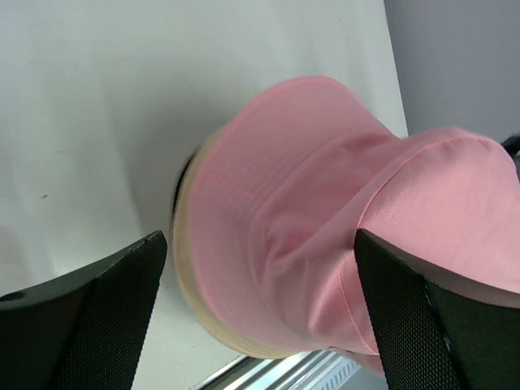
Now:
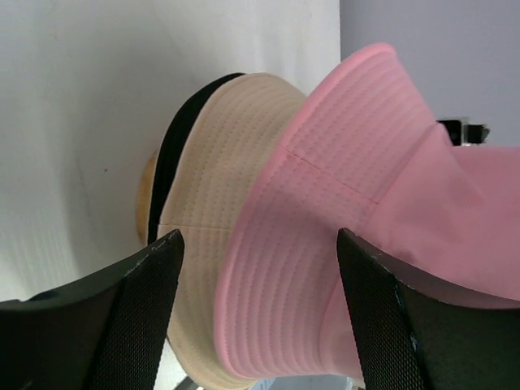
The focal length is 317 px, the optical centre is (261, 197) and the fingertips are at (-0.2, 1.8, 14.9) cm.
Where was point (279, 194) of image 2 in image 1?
[201, 200]
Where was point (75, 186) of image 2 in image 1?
[131, 205]
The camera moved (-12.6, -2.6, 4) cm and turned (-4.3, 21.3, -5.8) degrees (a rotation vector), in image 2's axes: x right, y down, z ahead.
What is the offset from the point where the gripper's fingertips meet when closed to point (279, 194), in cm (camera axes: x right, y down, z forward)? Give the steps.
Same point in image 1: (201, 200)
Lens distortion: small
Without the rotation = (201, 200) rotated by (4.3, -21.3, 5.8) degrees = (64, 161)
Parallax in x = 64 - 279 = -215 px
Pixels from centre = 64 - 261 = -197 px
Depth = (focal length * move right - pixels from centre * move ahead) / parallax = (317 * (-12.6) - (-197) * 4) / (-215) = (-3994.2 - (-788)) / (-215) = -3206.2 / (-215) = 14.9 cm
Right of the camera = (x - centre x) * depth / focal length = (279 - 261) * 14.9 / 317 = 0.8 cm
Down from the camera = (y - centre y) * depth / focal length = (194 - 197) * 14.9 / 317 = -0.1 cm
Offset = (right, down, depth) - fingertips = (0.8, -0.1, 14.9) - (-0.2, 1.8, 14.9) = (1.0, -1.9, 0.0) cm
Is that point where the fingertips would close? maybe
